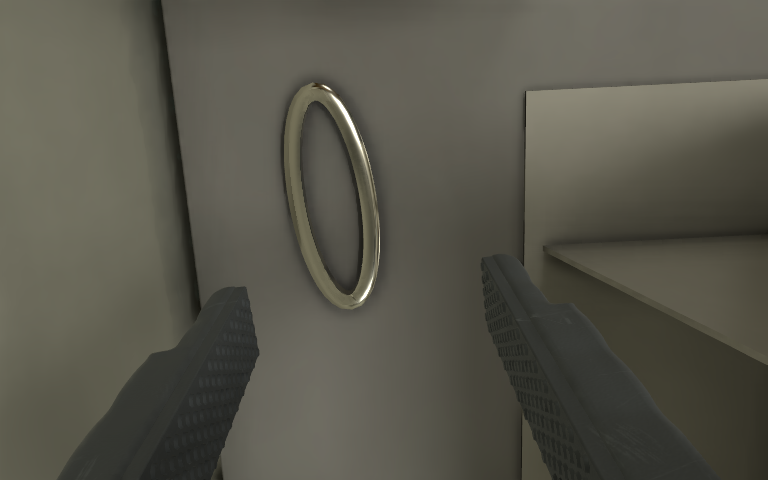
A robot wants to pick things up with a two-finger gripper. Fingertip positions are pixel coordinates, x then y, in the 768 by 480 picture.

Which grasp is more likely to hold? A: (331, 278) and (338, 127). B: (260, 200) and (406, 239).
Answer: B

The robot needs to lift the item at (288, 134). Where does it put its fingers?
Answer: [[270, 205], [397, 191]]

